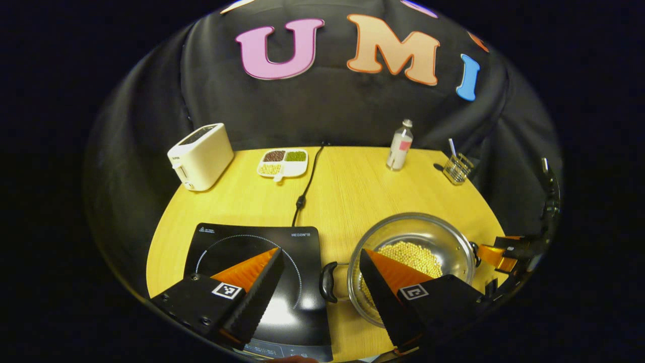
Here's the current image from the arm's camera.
> what is distance of the small bottle located at (x=399, y=146) to the camera
A rough figure will do.
I'd estimate 46 cm.
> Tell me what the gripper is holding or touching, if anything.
Nothing clearly visible between its fingers
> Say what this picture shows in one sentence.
A fisheye view from a gripper shows a wooden table set with a cooktop, a pan of small yellowish pieces, a toaster and other kitchen items in front of a dark curtain with colourful letters.
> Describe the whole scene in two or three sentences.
A wooden table holds a black induction cooktop, a pan of small yellowish pieces, a white toaster, a divided white tray of food, a bottle and a glass. Dark fabric hangs behind the table, with large colourful letters on it. Gripper fingers with orange parts reach in from the bottom of the view.
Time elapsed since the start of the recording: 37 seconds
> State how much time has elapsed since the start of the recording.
37 seconds
> I want to know how far the induction cooktop located at (x=242, y=242) is from the camera. A rough figure will do.
26 cm.
